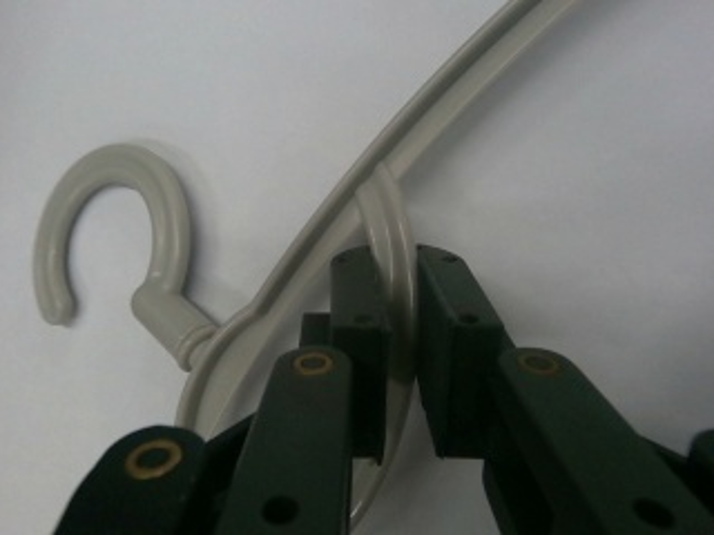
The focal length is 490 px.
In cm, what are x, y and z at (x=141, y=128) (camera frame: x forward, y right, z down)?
(14.7, -6.6, -4.3)

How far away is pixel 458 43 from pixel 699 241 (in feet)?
0.214

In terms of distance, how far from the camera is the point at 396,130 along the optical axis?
0.097m

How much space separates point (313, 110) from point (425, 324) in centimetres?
6.9

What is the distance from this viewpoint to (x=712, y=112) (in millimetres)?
96

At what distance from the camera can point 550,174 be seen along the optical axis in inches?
4.18

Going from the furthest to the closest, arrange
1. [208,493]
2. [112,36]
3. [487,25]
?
[112,36] → [487,25] → [208,493]

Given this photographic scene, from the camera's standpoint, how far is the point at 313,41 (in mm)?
128

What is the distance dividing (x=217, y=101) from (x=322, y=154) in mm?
38

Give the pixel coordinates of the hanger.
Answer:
(210,324)

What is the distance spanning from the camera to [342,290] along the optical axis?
8.3cm

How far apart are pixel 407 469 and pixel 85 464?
10.9 centimetres

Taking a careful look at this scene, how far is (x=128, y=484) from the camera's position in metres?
0.050

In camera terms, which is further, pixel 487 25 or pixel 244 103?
pixel 244 103

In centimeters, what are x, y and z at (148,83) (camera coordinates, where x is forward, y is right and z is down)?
(14.7, -6.4, -5.7)

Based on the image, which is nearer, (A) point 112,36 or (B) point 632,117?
(B) point 632,117

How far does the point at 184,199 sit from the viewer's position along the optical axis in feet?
0.452

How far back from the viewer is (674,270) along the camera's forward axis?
0.319 ft
